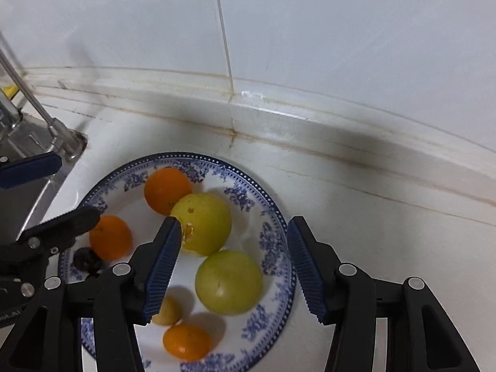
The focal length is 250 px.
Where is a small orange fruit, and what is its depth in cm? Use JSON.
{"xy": [166, 186], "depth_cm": 19.2}
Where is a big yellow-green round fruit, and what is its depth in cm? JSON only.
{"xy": [229, 280], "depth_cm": 13.6}
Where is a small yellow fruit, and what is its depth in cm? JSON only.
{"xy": [169, 314], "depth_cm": 14.4}
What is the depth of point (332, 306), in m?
0.062
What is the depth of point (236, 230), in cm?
19.1
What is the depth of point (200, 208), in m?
0.161
